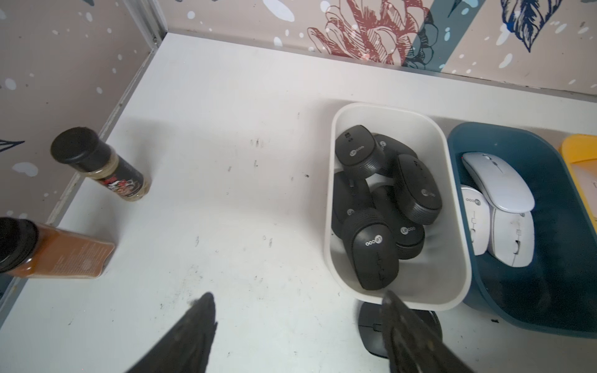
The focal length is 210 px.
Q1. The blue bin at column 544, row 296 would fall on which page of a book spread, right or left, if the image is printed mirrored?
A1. left

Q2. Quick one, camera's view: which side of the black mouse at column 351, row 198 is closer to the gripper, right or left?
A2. left

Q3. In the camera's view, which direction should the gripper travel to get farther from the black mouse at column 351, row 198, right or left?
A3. left

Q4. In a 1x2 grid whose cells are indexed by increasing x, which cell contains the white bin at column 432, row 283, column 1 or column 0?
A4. column 1

